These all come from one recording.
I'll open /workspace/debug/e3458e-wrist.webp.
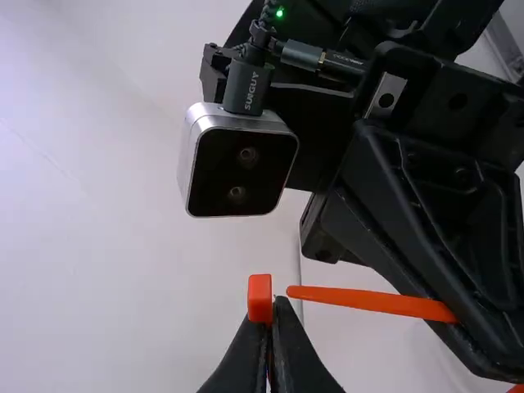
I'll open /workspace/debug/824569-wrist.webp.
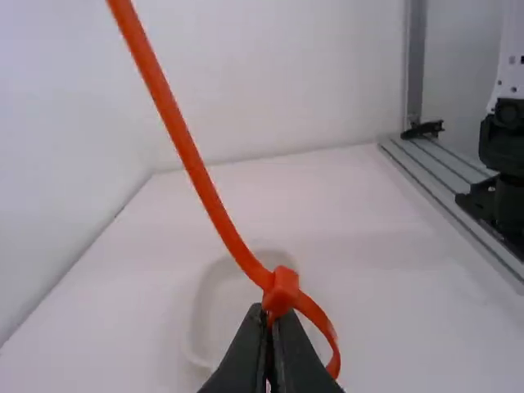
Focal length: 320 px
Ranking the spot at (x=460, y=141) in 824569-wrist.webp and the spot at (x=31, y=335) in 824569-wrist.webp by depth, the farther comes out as the spot at (x=460, y=141) in 824569-wrist.webp.
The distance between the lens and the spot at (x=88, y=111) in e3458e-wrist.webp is sixty-nine centimetres.
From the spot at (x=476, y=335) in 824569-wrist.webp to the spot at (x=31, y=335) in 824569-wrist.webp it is fifty-six centimetres.
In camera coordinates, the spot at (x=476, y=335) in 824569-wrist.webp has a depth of thirty-three centimetres.
